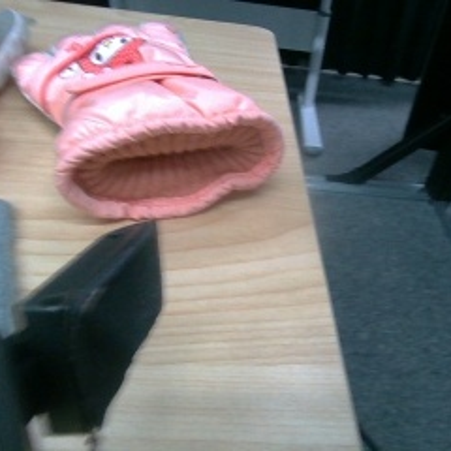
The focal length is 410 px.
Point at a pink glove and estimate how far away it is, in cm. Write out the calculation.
Location: (170, 141)
Edge pixels: (59, 153), (227, 88)
Span in pixels = √((227 − 59)² + (153 − 88)²) = 180 px
True span ≈ 7.4 cm
Distance = focal length × true span / span in pixels = 410 × 7.4 / 180 = 16.9 cm
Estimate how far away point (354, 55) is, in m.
2.08
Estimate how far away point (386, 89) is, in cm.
210.7
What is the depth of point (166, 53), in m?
0.21
